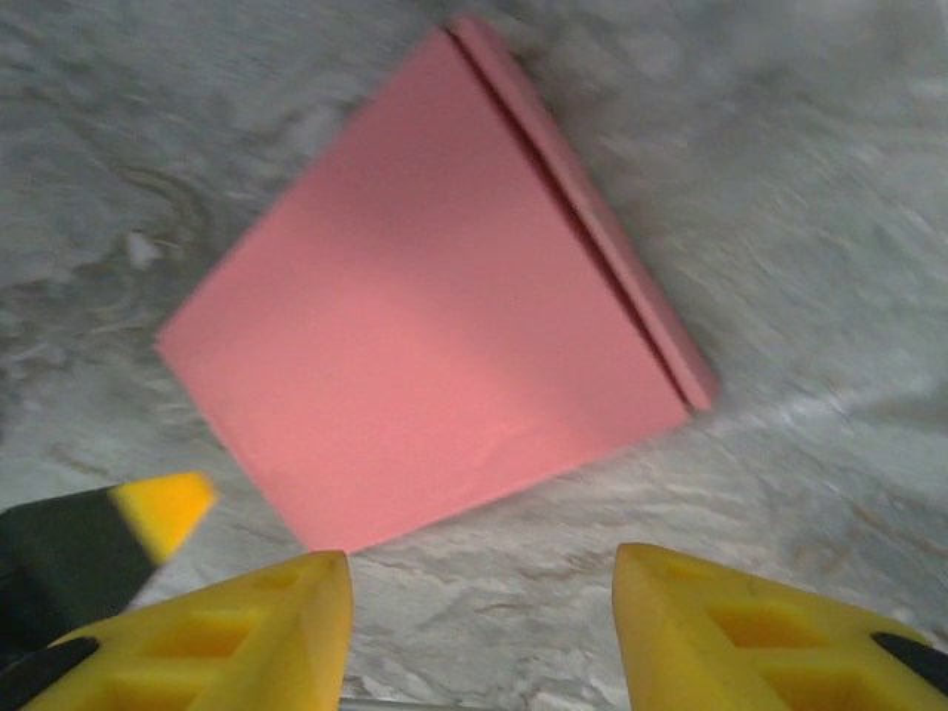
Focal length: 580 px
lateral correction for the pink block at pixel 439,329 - left
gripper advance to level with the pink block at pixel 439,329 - 109 mm
